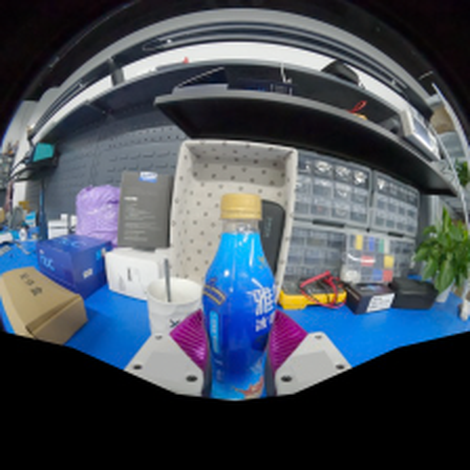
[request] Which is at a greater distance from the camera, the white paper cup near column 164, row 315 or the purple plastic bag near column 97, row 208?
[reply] The purple plastic bag
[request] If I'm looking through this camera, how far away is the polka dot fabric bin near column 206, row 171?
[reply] Approximately 17.1 inches
